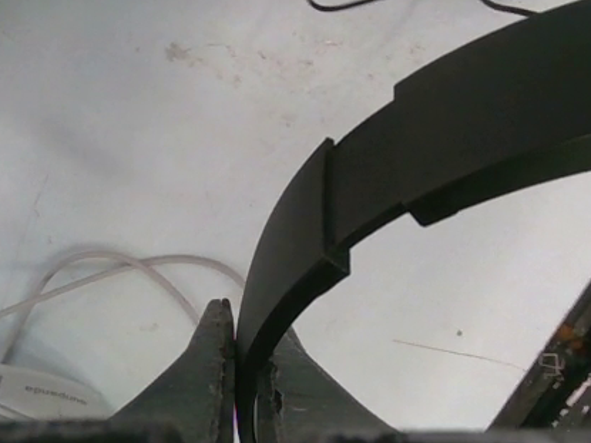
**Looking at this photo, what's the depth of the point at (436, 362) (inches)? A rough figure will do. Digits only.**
14

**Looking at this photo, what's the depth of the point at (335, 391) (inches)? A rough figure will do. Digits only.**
4

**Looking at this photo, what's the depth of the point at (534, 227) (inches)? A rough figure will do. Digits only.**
13

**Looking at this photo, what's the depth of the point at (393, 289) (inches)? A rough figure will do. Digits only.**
14

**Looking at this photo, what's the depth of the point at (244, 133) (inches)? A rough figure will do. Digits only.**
14

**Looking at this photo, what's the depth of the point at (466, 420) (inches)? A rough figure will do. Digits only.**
14

